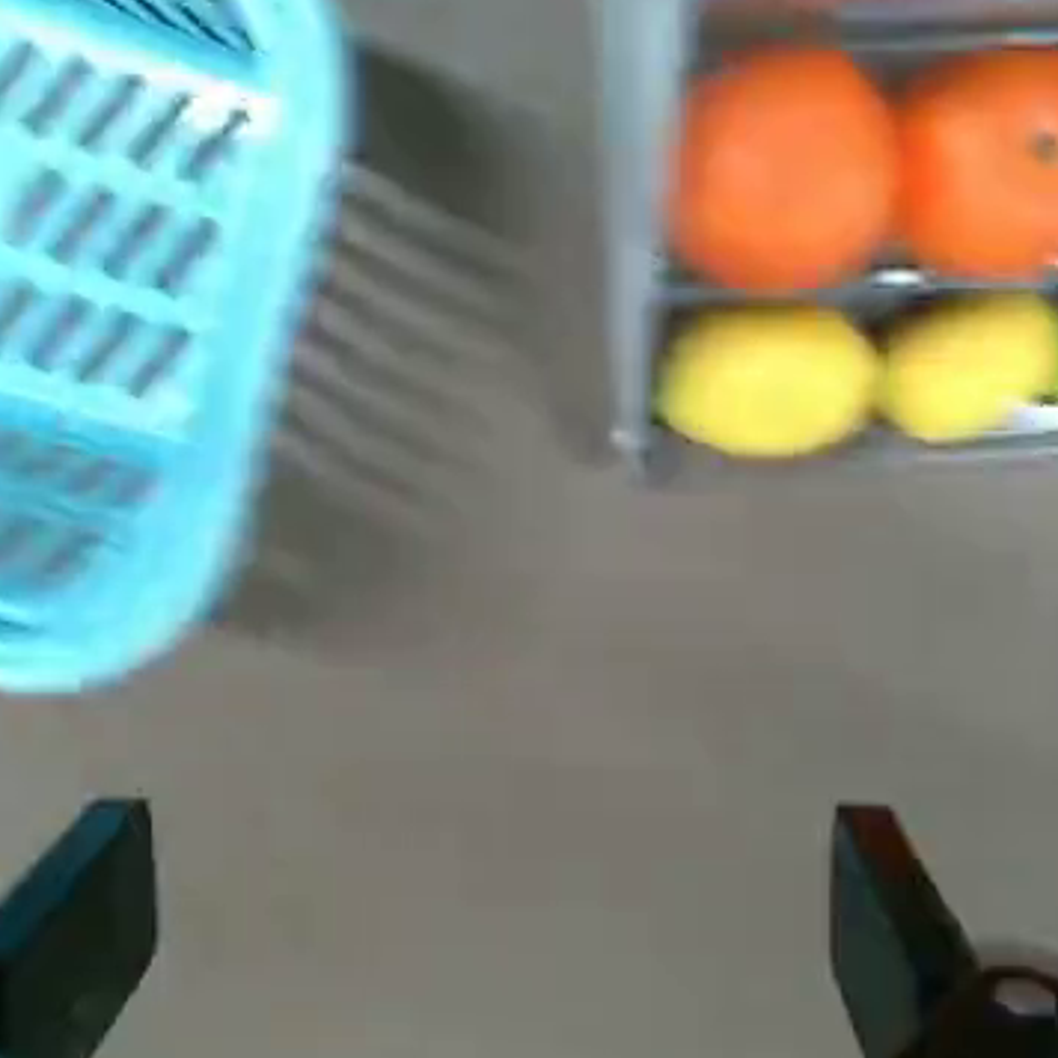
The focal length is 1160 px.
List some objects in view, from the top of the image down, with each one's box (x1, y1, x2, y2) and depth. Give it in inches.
1. orange fruit: [669, 48, 898, 294]; 12.8 in
2. yellow lemon: [657, 306, 880, 458]; 17.4 in

